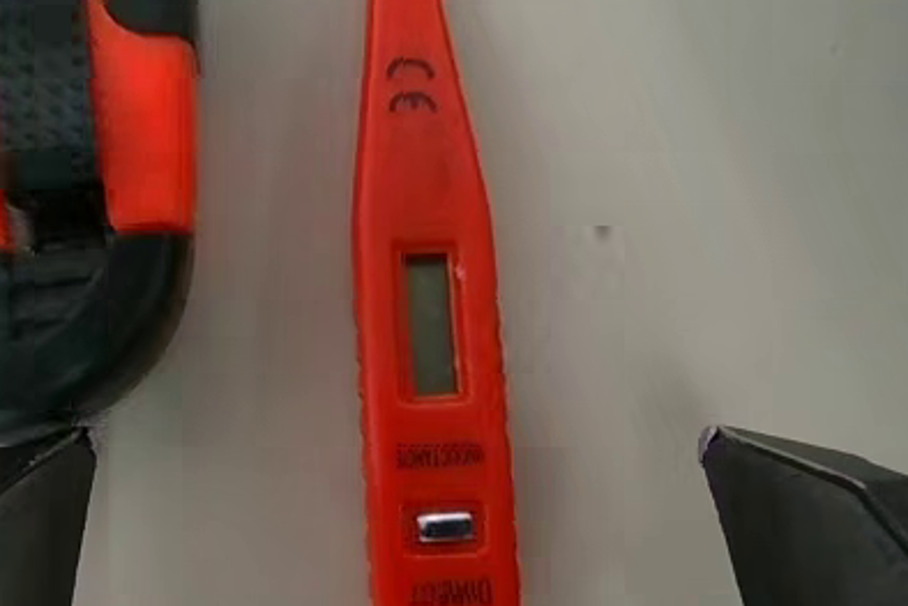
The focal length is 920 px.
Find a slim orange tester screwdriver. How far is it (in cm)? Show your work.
Position in the image: (434, 404)
Opposite edges: (359, 295), (497, 287)
Size in the image = √((497 - 359)² + (295 - 287)²) = 138 px
Physical size ≈ 1.6 cm
Distance = focal length × physical size / size in the image = 920 × 1.6 / 138 = 10.7 cm
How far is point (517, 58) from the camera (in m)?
0.121
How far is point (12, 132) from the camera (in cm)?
10.4
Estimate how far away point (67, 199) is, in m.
0.105
